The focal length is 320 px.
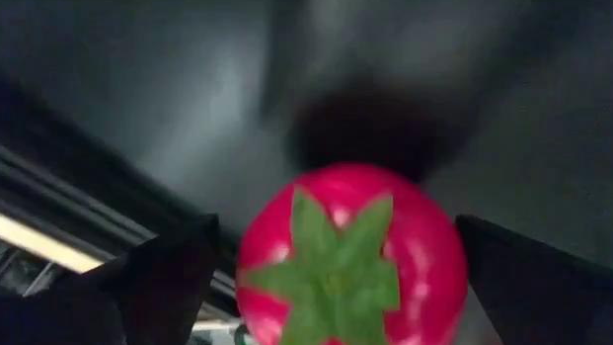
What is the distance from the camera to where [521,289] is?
7.6 cm

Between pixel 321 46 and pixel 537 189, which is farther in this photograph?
pixel 537 189

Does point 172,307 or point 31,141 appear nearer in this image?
point 172,307

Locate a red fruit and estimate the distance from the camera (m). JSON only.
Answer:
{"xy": [351, 260], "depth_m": 0.079}

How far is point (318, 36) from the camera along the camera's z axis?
0.087m

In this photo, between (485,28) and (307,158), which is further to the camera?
(307,158)

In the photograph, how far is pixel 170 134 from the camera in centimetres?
12.9

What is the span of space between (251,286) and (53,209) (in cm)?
14.5

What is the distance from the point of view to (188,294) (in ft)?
0.276

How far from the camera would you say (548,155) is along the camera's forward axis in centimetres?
10.1

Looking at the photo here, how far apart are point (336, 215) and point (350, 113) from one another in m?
0.036

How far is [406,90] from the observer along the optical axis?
0.094 metres

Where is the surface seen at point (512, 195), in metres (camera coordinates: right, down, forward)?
(0.076, 0.008, 0.116)

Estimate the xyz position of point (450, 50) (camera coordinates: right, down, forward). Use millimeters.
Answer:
(38, -32, 83)

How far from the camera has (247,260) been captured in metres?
0.097

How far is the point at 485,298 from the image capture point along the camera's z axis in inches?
3.54

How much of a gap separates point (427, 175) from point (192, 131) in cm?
9.1

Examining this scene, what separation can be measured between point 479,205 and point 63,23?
0.514 ft
